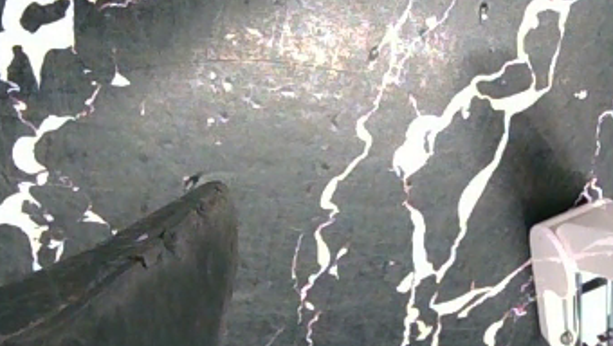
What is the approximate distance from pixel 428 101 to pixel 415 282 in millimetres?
64

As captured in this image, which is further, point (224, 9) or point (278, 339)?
point (278, 339)

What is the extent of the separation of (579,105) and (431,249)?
6.6cm

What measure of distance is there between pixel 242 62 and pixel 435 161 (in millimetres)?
68

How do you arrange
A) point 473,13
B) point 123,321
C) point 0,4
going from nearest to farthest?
point 123,321
point 0,4
point 473,13

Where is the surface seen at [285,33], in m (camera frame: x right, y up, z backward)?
(-0.005, 0.036, -0.204)

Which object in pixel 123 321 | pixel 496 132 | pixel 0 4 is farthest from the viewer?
pixel 496 132

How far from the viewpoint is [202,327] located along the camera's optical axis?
0.137 meters

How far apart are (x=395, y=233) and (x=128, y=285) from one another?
0.145 meters

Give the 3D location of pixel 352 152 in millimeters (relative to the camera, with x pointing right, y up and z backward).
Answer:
(14, 6, -226)

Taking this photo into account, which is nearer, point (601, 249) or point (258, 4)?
point (258, 4)

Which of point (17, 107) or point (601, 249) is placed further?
point (601, 249)

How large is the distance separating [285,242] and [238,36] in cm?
6.5

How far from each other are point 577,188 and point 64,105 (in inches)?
6.32

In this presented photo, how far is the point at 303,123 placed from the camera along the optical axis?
217 millimetres

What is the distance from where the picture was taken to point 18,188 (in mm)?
206

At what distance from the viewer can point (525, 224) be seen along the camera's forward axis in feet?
0.840

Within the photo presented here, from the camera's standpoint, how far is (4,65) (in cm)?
19.2

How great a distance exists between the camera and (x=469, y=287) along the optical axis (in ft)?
0.859

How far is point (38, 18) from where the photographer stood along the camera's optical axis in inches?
7.41

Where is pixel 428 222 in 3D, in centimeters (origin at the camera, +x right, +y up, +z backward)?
(3.9, -1.5, -24.4)

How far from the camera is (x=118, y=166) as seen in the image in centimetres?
21.0

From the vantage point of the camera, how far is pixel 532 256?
0.864 feet
